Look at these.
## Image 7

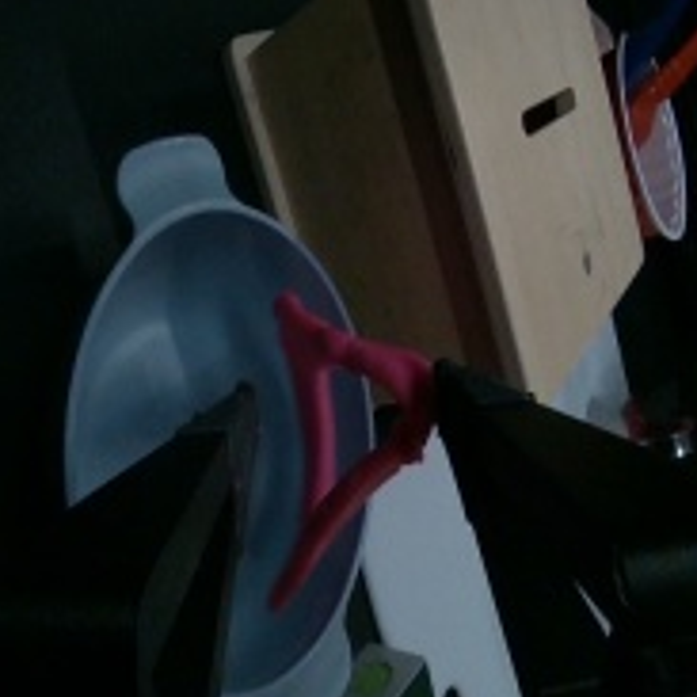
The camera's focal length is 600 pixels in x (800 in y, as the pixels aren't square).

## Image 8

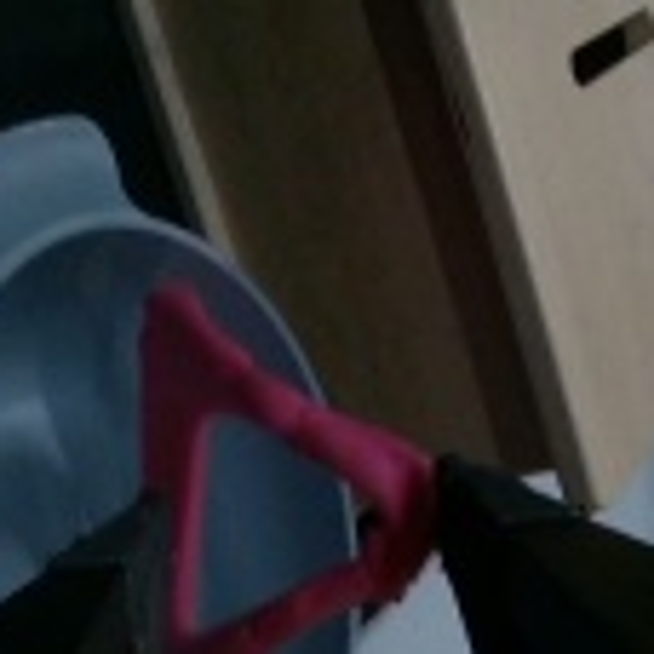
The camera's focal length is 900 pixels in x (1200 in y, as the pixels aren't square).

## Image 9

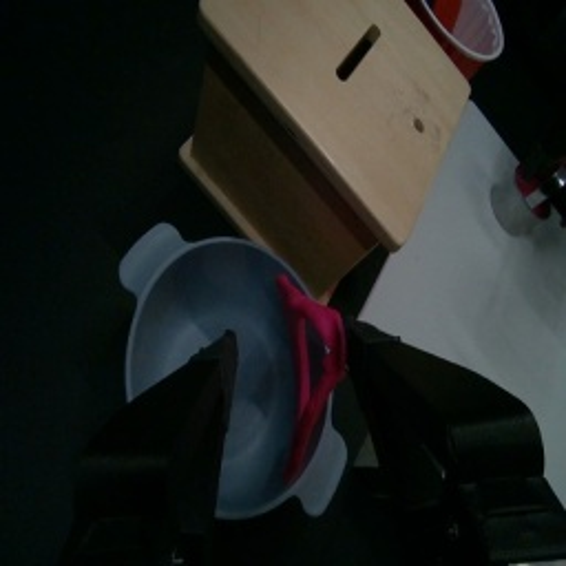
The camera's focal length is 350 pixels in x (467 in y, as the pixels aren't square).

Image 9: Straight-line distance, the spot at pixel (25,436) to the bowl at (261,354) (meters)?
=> about 0.140 metres
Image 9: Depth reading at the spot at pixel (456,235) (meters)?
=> about 0.362 metres
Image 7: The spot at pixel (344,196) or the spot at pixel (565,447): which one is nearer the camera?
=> the spot at pixel (565,447)
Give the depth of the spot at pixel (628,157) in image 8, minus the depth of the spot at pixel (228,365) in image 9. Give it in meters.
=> 0.119 metres
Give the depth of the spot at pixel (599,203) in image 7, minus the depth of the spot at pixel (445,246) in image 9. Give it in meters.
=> -0.076 metres
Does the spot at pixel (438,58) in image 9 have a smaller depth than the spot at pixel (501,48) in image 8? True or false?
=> false
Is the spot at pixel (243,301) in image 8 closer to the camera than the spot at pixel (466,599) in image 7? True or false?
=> true
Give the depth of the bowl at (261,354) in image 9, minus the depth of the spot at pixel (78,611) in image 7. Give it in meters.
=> 0.170 metres
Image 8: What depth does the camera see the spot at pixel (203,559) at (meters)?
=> about 0.239 metres
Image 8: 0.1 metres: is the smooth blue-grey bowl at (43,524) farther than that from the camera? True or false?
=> true
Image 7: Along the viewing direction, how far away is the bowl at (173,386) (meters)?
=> about 0.224 metres
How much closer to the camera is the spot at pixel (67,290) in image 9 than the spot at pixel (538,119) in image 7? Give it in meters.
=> 0.035 metres
